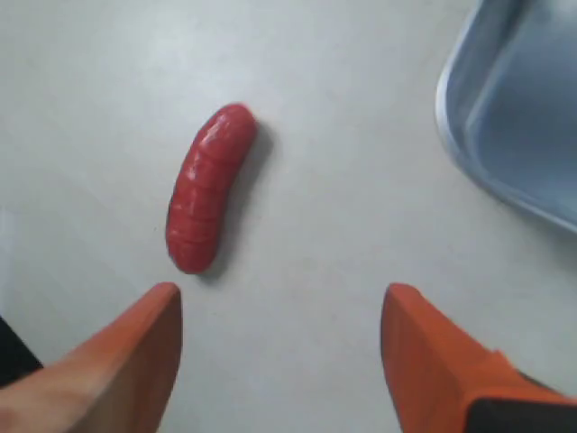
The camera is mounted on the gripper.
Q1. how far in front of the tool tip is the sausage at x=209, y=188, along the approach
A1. For the fingertips to be even with the sausage at x=209, y=188, the arm must advance 4.6 inches.

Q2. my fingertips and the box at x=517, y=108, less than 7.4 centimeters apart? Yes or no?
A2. No

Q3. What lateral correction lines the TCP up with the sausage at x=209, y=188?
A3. The off-center distance of the sausage at x=209, y=188 from the gripper centerline is 1.5 inches left.

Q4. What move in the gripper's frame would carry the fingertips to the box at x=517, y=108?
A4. In the gripper's frame, the offset from the fingertips to the box at x=517, y=108 is 4.4 inches right, 1.8 inches up and 4.4 inches forward.

